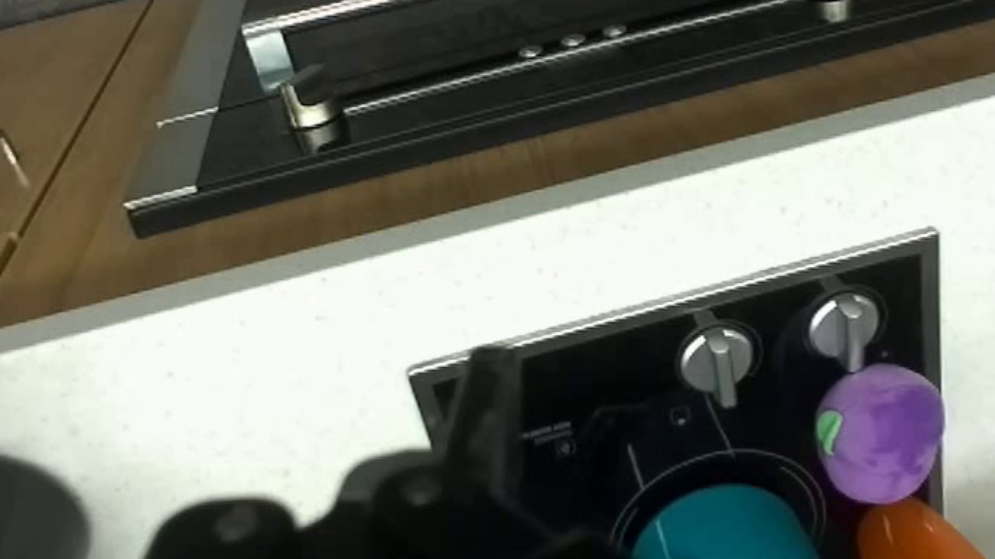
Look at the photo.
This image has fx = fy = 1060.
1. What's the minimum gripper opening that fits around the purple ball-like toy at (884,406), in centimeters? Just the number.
6.6
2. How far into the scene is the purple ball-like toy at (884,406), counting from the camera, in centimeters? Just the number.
56.4
